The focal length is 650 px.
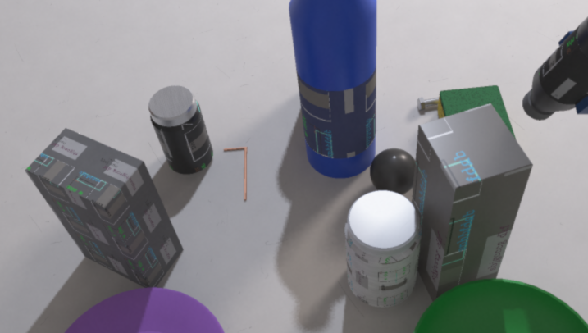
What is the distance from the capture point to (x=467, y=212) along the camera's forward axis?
0.558m

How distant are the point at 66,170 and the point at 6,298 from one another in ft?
0.711

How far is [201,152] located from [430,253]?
314 mm

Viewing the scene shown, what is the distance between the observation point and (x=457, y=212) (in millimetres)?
554

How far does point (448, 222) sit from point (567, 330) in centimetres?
19.0

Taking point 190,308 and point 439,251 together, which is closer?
point 439,251

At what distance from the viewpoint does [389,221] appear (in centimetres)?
62.1

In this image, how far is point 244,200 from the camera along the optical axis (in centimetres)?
80.0

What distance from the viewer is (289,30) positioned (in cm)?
98.3

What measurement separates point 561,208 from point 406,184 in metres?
0.181

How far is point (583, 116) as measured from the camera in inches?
32.73

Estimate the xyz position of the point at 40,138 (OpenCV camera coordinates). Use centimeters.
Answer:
(-34.8, -3.9, 89.6)

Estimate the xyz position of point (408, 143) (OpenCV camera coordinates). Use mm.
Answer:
(146, -29, 830)

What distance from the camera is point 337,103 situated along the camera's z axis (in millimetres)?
700

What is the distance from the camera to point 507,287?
661 millimetres

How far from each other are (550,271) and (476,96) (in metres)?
0.235

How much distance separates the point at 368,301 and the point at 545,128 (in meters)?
0.335

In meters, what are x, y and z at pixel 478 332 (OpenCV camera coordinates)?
(0.189, 0.170, 0.666)

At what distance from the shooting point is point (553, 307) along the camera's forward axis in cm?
64.6
